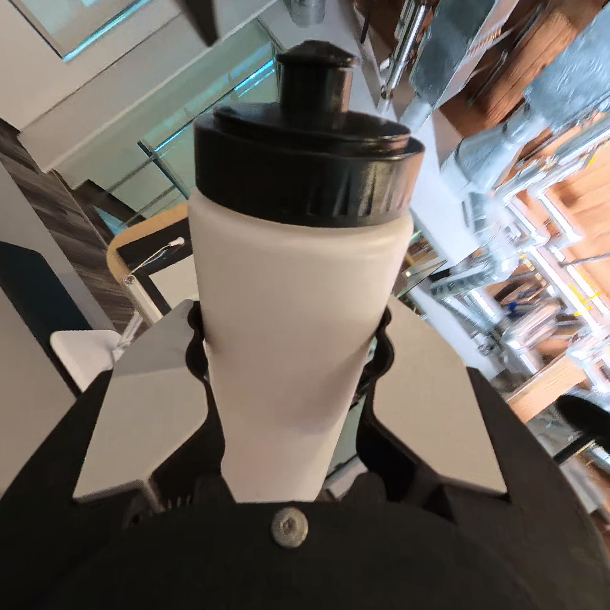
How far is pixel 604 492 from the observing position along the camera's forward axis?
13.840ft

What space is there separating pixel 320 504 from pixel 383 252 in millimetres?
58

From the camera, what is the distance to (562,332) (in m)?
3.120

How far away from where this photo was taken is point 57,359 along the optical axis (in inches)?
15.26

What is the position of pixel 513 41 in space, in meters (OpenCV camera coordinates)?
(1.481, -1.871, 2.300)

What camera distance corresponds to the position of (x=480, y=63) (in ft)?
8.202

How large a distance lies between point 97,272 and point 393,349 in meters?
2.744

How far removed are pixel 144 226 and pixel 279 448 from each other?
0.412 meters

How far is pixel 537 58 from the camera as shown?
7.519ft

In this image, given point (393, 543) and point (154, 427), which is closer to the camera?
point (393, 543)

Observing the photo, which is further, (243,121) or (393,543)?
(243,121)

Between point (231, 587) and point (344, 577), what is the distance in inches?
0.64

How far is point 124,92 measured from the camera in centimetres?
269.8

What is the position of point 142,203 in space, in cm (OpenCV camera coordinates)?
(-232.3, -144.2, 433.0)

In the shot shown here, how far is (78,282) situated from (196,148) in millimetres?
606

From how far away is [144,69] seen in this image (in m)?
2.715

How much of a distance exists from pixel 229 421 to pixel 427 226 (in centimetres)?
298.9

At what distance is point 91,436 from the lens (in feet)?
0.217

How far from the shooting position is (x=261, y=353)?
0.309ft

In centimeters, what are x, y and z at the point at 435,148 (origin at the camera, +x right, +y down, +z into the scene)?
(116.3, -140.2, 284.7)
